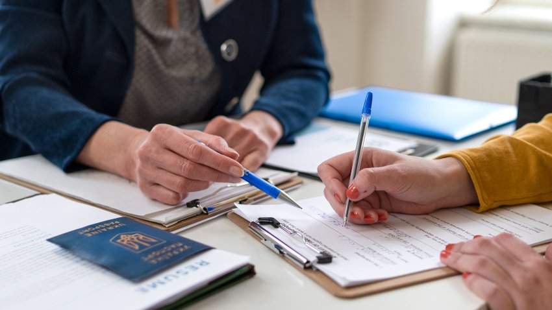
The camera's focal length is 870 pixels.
- In the real world, how long is the blue folder at pixel (x=421, y=111)?
1. 49 cm
2. 12 cm
3. 19 cm
4. 30 cm
- 4. 30 cm
- Between the blue folder at pixel (x=421, y=111) and the blue ballpoint pen at pixel (x=358, y=148), which is further from where the shot was taken?
1. the blue ballpoint pen
2. the blue folder
- 2. the blue folder
- Guess the length of the blue ballpoint pen at pixel (x=358, y=148).
1. 46 cm
2. 26 cm
3. 15 cm
- 3. 15 cm
